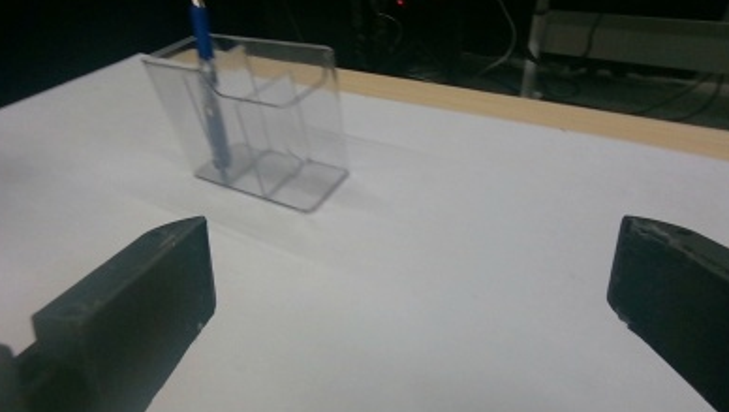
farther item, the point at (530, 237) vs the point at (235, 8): the point at (235, 8)
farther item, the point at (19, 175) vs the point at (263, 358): the point at (19, 175)
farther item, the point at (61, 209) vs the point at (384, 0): the point at (384, 0)
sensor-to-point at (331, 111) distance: 0.287 m
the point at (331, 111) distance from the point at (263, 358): 0.166 m
